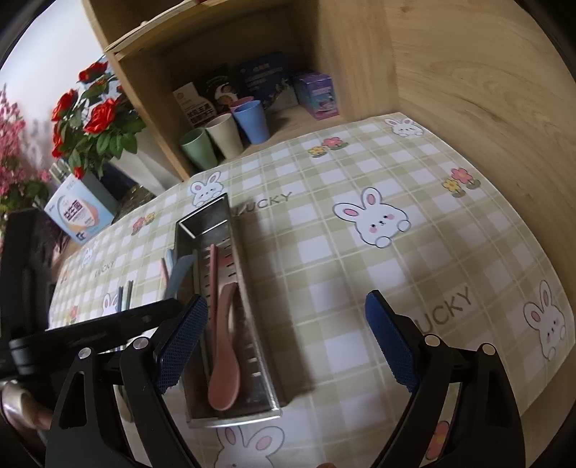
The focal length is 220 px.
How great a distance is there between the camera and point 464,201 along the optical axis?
0.23 m

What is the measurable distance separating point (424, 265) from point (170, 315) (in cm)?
25.1

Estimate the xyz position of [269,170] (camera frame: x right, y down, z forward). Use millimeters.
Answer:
(-27, -126, 397)

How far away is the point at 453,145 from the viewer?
11.80 inches

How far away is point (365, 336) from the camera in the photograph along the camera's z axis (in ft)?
0.61

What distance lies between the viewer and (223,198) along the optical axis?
0.31m

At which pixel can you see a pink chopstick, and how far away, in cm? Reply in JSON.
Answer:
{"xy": [212, 273], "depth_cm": 27.7}

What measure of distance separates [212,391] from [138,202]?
0.63 metres

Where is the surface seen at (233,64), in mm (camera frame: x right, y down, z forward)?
(-148, -512, 494)

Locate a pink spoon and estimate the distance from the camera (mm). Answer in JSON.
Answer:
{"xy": [223, 363], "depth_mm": 189}

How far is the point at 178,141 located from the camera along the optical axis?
0.46m

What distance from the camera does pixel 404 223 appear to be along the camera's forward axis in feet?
0.81

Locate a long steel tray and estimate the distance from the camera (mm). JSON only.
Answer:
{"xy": [268, 391], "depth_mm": 143}

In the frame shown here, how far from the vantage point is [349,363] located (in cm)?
17.3

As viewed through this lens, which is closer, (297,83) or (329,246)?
(329,246)

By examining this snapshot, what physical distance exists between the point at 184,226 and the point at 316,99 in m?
0.44

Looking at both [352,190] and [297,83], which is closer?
[352,190]

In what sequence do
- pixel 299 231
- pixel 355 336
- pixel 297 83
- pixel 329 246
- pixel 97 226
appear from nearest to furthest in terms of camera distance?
pixel 355 336, pixel 329 246, pixel 299 231, pixel 297 83, pixel 97 226

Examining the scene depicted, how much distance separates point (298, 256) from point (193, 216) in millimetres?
173

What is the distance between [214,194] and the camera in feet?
1.33
